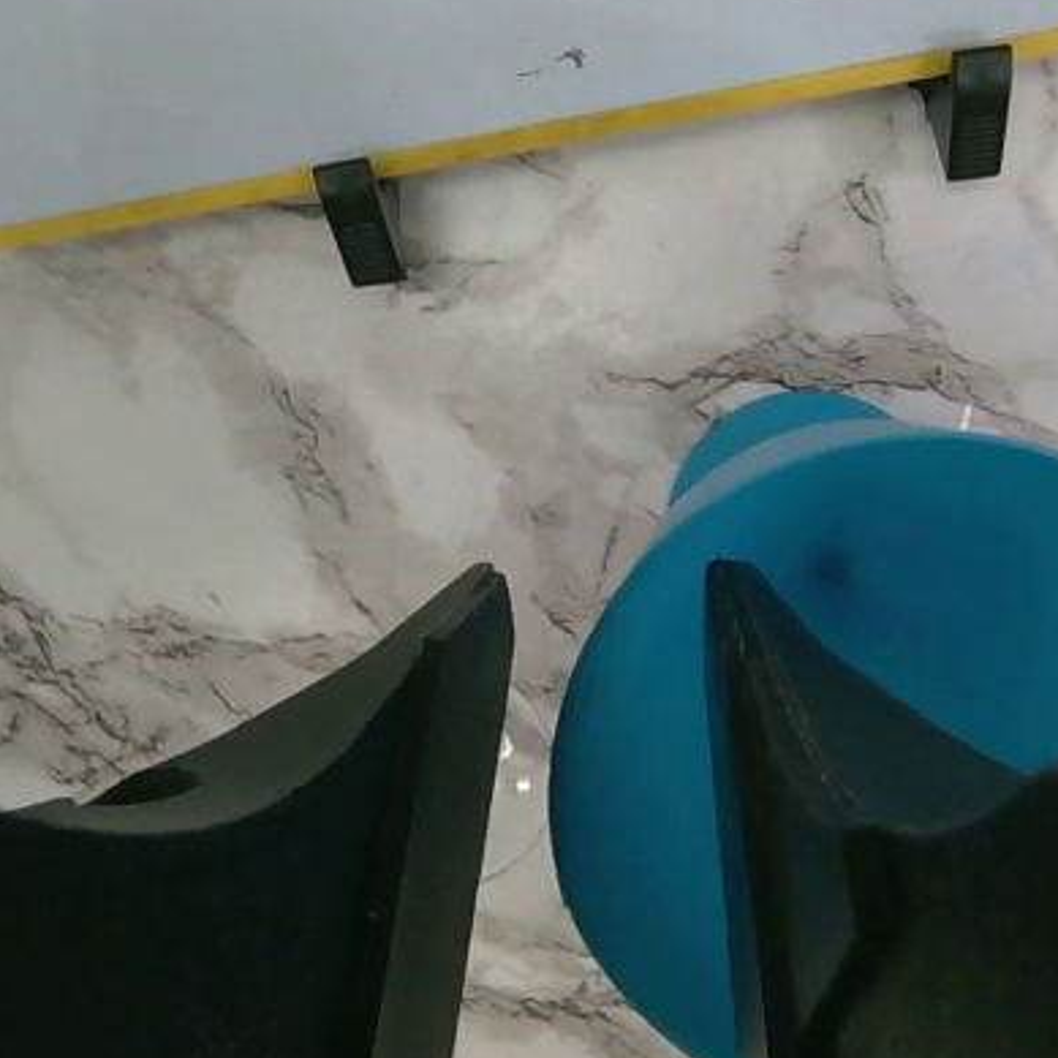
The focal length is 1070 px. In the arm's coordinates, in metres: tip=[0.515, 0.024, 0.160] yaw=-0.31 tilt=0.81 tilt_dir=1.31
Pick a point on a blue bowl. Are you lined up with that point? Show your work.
Blue bowl: at (1007, 588)
Where the gripper would land if lowered vertically: (605, 584)
Gap right in the picture ≈ 0.051 m
Gap up in the picture ≈ 0.003 m
Picture right, in the arm's axes = (cos(yaw), sin(yaw)) = (cos(-0.31), sin(-0.31)) = (0.952, -0.305)
Picture up, in the arm's axes = (-sin(yaw), cos(yaw)) = (0.305, 0.952)
Move = gap right × picture right + gap up × picture up = 0.051 × (0.952, -0.305) + 0.003 × (0.305, 0.952) = (0.049, -0.013) m
Target = tip + move = (0.515, 0.024) + (0.049, -0.013) = (0.564, 0.011) m
Distance to move = √(0.049² + (-0.013)²) = 0.051 m
Lined up (within 0.02 m)? 0.051 ≥ 0.02, so no
